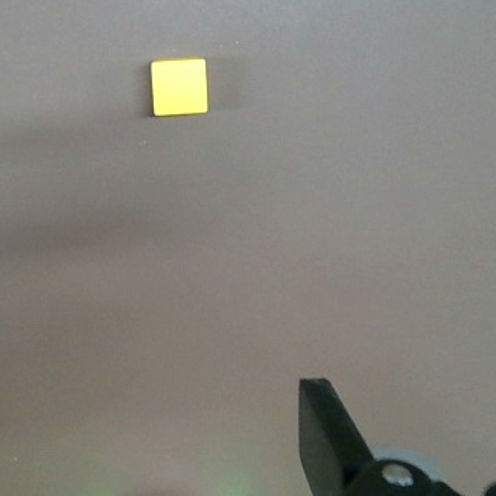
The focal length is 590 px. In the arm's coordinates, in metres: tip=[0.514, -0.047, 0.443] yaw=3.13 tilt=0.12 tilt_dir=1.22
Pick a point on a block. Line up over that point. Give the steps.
Block: pixel (178, 87)
Going straight down, the gripper lands at: (167, 134)
Gap right in the image ≈ 0.011 m
Gap up in the image ≈ 0.050 m
Image right, in the arm's axes = (cos(yaw), sin(yaw)) = (cos(3.13), sin(3.13)) = (-1.000, 0.012)
Image up, in the arm's axes = (-sin(yaw), cos(yaw)) = (-0.012, -1.000)
Move = gap right * image right + gap up * image up = 0.011 * (-1.000, 0.012) + 0.050 * (-0.012, -1.000) = (-0.012, -0.050) m
Target = tip + move = (0.514, -0.047) + (-0.012, -0.050) = (0.502, -0.097) m
Length of the move = sqrt((-0.012)^2 + (-0.050)^2) = 0.051 m
Lined up already (within 0.02 m)? 0.051 >= 0.02, so no
